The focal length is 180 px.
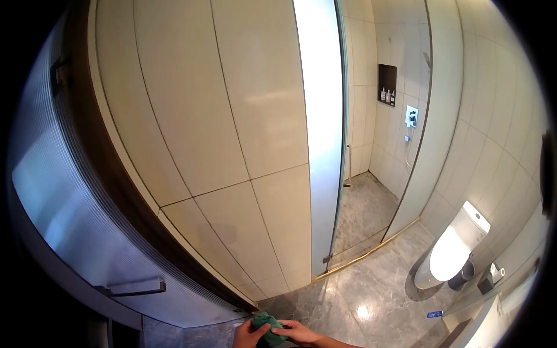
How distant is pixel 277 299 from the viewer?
4.198 ft

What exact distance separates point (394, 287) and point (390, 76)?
210.6cm

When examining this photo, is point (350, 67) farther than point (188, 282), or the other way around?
point (350, 67)

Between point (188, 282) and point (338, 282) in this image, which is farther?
point (338, 282)

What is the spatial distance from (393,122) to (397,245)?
1.341 metres

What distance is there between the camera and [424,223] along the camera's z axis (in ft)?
4.787

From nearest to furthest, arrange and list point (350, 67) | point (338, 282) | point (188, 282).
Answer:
point (188, 282) < point (338, 282) < point (350, 67)

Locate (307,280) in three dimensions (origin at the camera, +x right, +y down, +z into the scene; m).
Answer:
(0.209, 0.856, 1.270)

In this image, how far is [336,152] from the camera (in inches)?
26.47

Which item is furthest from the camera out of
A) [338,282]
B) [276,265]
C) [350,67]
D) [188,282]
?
[350,67]

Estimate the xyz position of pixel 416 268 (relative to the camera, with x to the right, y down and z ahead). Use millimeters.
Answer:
(1295, 895, 1172)

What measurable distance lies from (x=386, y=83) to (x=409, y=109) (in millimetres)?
417

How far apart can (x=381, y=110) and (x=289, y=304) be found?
2.268 metres

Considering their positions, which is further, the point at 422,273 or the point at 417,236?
the point at 417,236

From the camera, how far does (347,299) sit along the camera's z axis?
1.156 metres

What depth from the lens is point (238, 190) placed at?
1.865 ft

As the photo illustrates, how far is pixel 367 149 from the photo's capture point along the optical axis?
2215 millimetres

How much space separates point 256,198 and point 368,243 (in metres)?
1.459

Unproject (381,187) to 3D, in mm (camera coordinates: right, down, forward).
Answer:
(1335, 162, 2117)

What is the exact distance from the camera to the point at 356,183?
2.243 meters

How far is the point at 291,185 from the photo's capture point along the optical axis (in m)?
0.628

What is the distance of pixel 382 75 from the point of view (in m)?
1.557

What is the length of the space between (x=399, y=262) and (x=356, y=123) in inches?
63.52
